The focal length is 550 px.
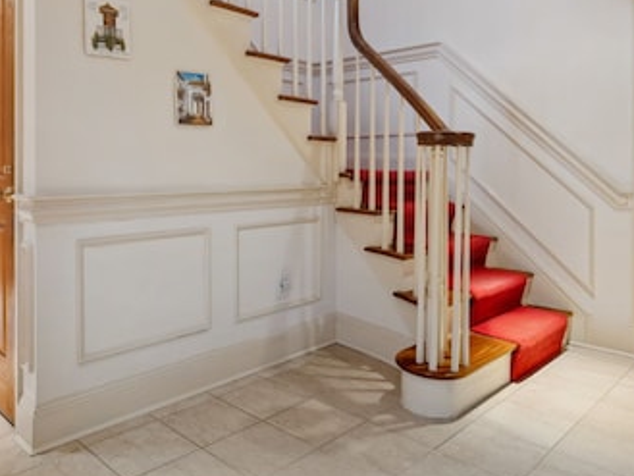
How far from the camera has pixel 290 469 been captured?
84.9 inches

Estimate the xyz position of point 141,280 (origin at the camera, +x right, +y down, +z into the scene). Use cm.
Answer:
(-81, 18, 248)

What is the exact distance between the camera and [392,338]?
3.20 m

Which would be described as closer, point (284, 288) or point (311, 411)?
point (311, 411)

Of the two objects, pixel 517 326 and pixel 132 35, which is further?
pixel 517 326

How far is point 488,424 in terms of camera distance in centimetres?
255

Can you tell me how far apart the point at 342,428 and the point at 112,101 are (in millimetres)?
1718

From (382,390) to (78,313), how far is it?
4.93 ft

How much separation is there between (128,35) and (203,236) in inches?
39.8

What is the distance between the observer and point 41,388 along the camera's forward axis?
221 cm

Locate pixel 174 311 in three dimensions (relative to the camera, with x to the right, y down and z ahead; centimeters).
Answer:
(-69, 34, 263)

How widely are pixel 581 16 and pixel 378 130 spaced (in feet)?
5.77

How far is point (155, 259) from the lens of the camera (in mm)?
2520

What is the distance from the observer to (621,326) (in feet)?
11.1

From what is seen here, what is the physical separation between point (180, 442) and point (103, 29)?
1.75 meters

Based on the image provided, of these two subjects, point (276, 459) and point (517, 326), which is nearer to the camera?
point (276, 459)

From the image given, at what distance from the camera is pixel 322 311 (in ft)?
11.2

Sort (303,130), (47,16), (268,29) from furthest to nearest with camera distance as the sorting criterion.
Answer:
(268,29), (303,130), (47,16)

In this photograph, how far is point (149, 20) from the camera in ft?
7.66

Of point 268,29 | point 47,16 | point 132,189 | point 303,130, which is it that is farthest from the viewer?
point 268,29

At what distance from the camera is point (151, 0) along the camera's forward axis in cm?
233

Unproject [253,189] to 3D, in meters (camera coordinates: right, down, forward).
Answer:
(-0.35, -0.27, 2.90)

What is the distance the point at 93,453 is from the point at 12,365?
0.55m
